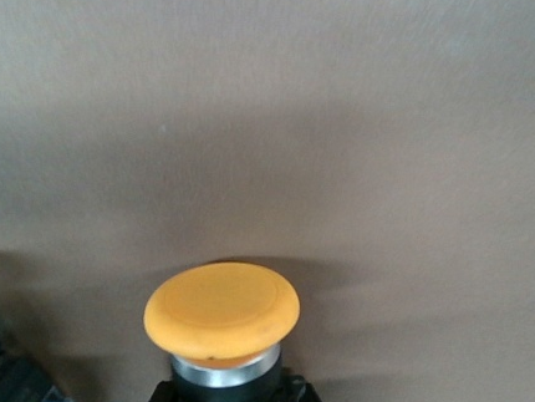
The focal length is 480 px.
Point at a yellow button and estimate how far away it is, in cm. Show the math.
Position in the image: (224, 310)
Endpoints: (146, 327), (297, 298)
Apparent size = sqrt((297 - 146)^2 + (327 - 298)^2) = 154 px
Actual size ≈ 3.8 cm
Depth = focal length * actual size / apparent size = 480 * 3.8 / 154 = 11.8 cm
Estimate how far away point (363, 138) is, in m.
0.127
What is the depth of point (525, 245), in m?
0.135
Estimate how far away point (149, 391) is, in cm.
16.0
